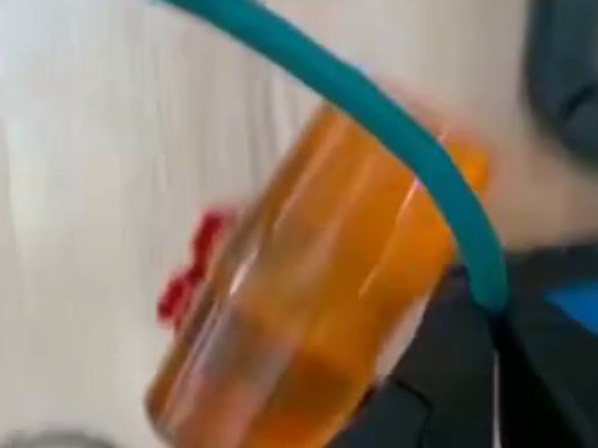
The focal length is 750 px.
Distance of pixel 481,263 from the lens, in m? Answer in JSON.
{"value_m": 0.097}

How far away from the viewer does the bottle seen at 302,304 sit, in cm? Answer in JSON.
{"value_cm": 17.6}

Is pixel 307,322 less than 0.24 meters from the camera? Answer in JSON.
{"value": true}

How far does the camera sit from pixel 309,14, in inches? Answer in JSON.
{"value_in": 9.9}

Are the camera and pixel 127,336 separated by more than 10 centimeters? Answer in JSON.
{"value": true}

